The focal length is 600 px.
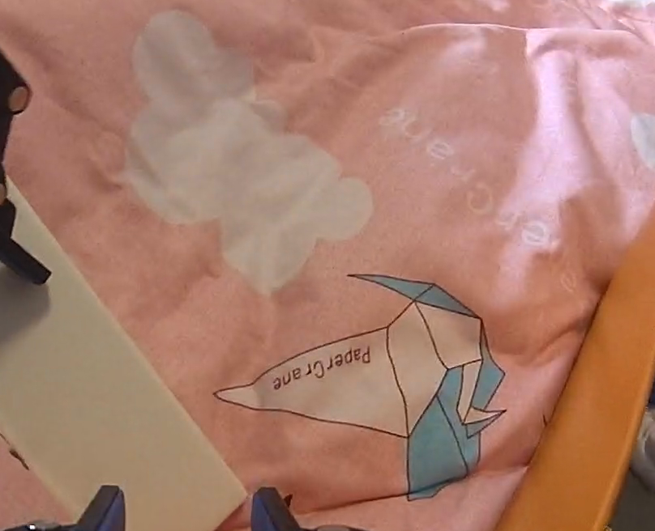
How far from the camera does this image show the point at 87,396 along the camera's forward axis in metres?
0.192

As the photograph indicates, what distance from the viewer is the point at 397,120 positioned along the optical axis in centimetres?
34.1

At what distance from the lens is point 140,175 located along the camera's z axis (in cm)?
28.1

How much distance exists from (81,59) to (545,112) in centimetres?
27.6

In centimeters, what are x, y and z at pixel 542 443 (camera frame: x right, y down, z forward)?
(9.2, 6.9, 23.6)

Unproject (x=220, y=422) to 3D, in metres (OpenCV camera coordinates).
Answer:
(-0.041, 0.062, 0.232)

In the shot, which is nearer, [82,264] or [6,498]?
[6,498]

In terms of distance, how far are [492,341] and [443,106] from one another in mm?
154

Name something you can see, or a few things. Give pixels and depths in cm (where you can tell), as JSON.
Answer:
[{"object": "orange storage box", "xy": [607, 379]}, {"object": "pink duvet", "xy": [364, 55], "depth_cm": 37.1}]

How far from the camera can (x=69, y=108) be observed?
0.847ft

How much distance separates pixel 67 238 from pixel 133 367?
7.4 cm

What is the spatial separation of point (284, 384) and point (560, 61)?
319 mm

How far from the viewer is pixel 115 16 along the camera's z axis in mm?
287

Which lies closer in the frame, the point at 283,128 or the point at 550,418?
the point at 550,418

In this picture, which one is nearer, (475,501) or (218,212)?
(475,501)

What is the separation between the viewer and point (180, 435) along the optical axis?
8.12 inches

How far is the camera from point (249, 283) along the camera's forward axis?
26.6 cm

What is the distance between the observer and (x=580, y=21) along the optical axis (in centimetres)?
43.6
